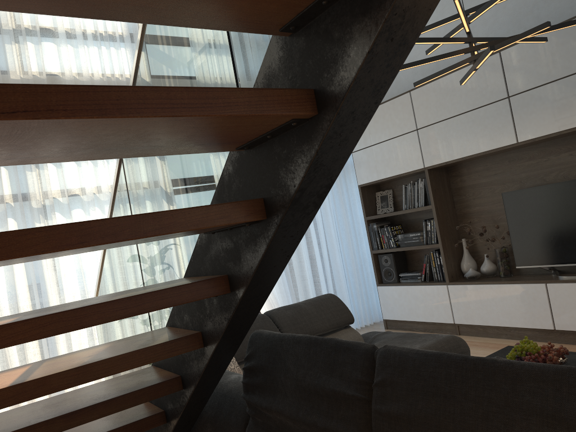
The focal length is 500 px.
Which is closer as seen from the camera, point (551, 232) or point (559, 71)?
point (559, 71)

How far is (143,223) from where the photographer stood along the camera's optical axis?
3.29 feet

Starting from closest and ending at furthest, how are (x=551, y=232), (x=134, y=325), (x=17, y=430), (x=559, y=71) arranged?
(x=17, y=430) → (x=134, y=325) → (x=559, y=71) → (x=551, y=232)

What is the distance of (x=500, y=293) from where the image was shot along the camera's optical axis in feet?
14.6

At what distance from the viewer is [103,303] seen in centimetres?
118

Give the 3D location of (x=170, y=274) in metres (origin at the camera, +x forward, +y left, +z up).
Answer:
(1.85, 0.44, -0.22)

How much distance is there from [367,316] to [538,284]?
7.49 ft

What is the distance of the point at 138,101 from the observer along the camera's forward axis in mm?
766

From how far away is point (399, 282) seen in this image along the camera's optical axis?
18.3ft

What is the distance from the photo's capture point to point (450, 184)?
5.14 m

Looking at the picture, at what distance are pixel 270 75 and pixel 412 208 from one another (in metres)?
4.34

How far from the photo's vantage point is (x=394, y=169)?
17.4 feet

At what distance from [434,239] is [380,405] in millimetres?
4091

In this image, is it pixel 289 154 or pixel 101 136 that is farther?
pixel 289 154

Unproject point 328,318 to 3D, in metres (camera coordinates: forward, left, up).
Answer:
(3.69, -0.30, -0.76)

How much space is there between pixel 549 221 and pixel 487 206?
681 mm

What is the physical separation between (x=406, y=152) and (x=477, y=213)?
3.04 ft

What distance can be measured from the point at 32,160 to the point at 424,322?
4.91m

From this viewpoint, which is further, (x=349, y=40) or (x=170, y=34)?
(x=170, y=34)

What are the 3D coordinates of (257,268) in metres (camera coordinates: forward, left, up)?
(1.24, 0.07, -0.13)

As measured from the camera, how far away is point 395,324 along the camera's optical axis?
564 cm

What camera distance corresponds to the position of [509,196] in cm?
449

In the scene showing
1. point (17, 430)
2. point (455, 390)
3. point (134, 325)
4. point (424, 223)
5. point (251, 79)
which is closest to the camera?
point (455, 390)
